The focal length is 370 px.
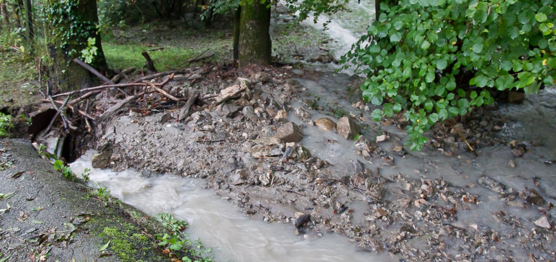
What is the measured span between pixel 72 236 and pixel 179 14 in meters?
9.81

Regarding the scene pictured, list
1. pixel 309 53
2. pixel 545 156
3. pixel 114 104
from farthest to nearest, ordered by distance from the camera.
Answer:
pixel 309 53
pixel 114 104
pixel 545 156

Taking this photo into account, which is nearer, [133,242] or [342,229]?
[133,242]

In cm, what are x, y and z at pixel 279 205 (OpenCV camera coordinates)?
(2, 84, 417)

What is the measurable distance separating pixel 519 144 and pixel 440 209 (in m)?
1.87

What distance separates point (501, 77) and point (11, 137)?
572 cm

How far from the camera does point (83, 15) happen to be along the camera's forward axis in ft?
20.1

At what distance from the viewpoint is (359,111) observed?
548 cm

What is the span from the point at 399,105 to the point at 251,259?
218cm

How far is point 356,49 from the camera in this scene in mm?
5023

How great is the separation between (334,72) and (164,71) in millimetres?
3101

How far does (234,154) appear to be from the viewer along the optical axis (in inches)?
188

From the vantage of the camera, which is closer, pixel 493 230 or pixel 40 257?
pixel 40 257

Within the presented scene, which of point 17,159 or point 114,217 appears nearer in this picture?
point 114,217

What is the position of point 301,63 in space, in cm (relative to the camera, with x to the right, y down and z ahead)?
(48, -136, 741)

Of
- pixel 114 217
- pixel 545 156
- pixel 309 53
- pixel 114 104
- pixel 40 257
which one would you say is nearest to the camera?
pixel 40 257

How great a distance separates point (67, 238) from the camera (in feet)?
9.43

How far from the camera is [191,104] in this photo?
17.9 feet

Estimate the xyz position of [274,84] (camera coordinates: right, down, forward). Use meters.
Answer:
(-0.05, -0.76, 5.98)

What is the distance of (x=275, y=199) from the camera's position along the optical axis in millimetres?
4242

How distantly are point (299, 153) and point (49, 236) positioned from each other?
8.97 feet

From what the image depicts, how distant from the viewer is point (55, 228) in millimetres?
2984

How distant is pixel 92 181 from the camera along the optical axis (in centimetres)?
473
